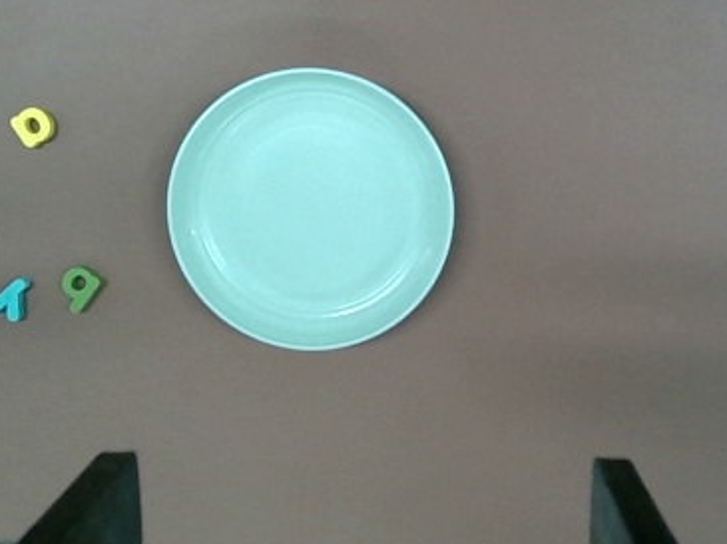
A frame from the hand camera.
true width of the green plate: 19.9 cm
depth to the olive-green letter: 56.4 cm
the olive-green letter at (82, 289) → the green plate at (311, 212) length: 17.9 cm
